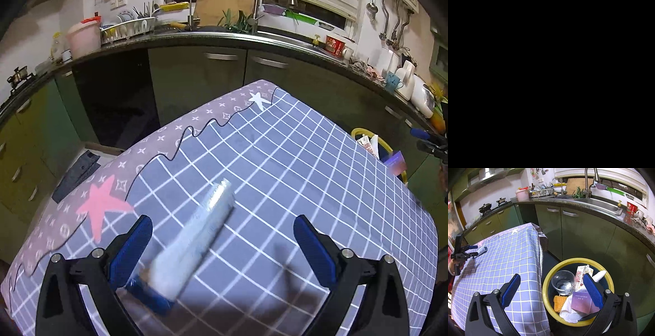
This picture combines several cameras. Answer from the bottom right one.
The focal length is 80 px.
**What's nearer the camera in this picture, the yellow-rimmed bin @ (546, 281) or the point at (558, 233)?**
The yellow-rimmed bin @ (546, 281).

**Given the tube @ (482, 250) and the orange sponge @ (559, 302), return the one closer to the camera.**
The orange sponge.

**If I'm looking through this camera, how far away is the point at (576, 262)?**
Roughly 28.4 cm.

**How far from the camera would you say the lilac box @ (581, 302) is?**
Roughly 16.5 cm.

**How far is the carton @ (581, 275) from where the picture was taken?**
Roughly 24.2 cm.

